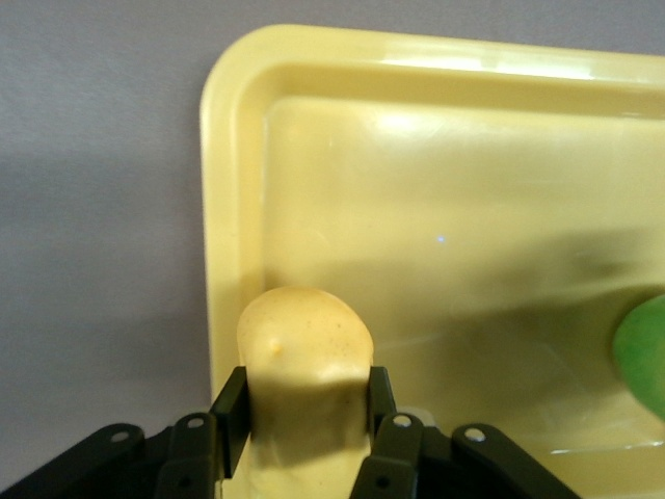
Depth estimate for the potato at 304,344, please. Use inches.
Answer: 5.7
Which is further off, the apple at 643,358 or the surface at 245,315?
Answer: apple at 643,358
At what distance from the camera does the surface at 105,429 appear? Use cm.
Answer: 11.1
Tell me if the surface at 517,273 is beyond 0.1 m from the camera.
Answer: yes
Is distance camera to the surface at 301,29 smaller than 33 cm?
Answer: yes
